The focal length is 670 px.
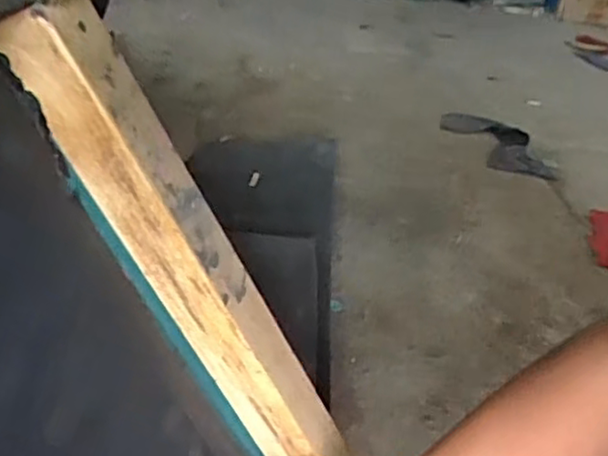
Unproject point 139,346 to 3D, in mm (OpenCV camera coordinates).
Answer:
(-86, 62, 354)

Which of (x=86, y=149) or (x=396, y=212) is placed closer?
(x=86, y=149)

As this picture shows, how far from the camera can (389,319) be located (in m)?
0.76

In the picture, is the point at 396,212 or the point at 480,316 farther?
the point at 396,212

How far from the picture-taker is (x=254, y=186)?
876mm

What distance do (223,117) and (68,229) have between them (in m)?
0.90

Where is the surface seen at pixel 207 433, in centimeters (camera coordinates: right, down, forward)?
(-5.6, 11.9, 39.0)

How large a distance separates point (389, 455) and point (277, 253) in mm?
239

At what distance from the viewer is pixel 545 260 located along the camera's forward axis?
89.8cm

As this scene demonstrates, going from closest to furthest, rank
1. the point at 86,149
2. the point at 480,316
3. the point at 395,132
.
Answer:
the point at 86,149, the point at 480,316, the point at 395,132

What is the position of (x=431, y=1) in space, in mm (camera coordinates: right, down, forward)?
(381, -676, 2001)

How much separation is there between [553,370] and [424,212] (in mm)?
624

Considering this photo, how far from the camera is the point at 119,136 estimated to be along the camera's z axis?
31.9 centimetres

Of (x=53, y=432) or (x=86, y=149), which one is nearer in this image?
(x=53, y=432)

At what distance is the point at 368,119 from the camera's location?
1.24 meters

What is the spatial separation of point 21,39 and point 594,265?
803 mm

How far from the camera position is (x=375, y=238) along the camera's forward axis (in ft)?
2.89

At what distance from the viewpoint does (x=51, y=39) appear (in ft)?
0.98

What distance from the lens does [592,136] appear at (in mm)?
1301

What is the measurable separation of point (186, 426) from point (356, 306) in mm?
414

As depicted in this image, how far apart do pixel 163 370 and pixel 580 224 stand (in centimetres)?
80.2

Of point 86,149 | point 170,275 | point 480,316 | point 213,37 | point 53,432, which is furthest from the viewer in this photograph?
point 213,37

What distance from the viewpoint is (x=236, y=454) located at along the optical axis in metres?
0.41
